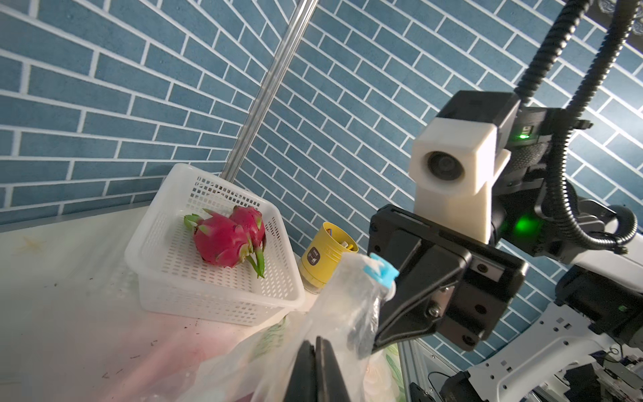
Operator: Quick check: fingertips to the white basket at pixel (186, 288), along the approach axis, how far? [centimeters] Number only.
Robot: 14.8
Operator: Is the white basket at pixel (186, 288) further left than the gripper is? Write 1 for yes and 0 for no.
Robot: 1
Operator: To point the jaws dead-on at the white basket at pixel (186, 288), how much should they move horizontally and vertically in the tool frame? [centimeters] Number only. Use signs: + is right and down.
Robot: -15.8, 11.2
